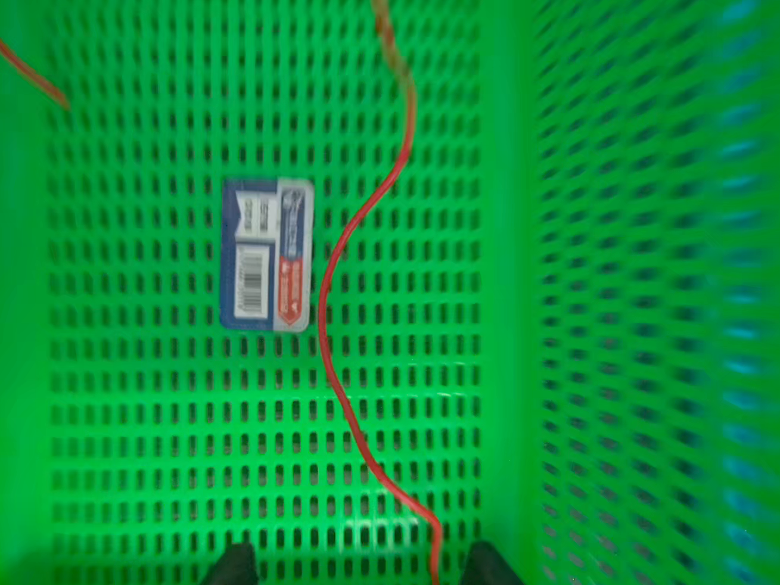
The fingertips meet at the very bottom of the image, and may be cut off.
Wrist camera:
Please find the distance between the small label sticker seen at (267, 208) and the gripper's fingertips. approximately 11.7 centimetres
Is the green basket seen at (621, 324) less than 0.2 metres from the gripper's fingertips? yep
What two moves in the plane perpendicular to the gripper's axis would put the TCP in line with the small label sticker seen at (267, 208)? 3.2 centimetres left; 6.2 centimetres up
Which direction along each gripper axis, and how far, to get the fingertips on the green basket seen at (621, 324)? 7.6 centimetres right; 4.1 centimetres up; 4.1 centimetres forward
